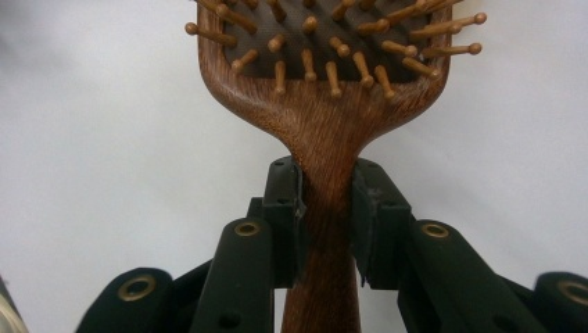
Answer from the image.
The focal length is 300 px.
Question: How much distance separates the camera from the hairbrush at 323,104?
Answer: Roughly 0.084 m from the viewpoint.

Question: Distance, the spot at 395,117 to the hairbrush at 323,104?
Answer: It comes to 0.021 m.

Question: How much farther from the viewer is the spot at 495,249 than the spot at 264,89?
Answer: My estimate is 0.081 m.

